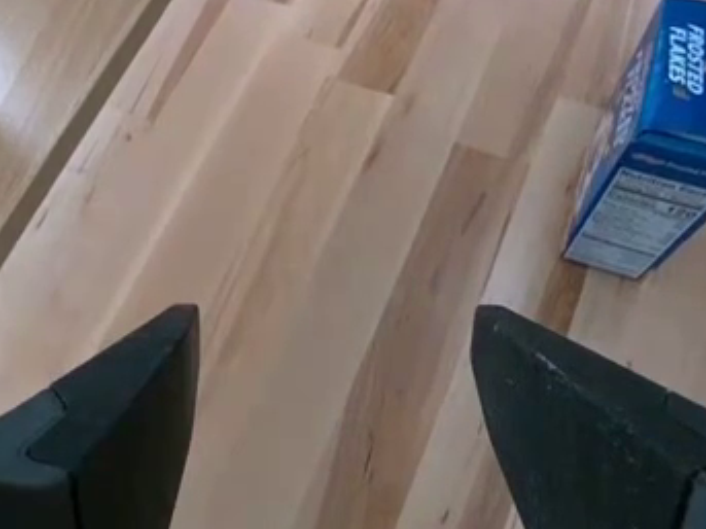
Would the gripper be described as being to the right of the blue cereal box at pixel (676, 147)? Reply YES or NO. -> NO
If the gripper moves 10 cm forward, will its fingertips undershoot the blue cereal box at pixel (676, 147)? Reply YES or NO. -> YES
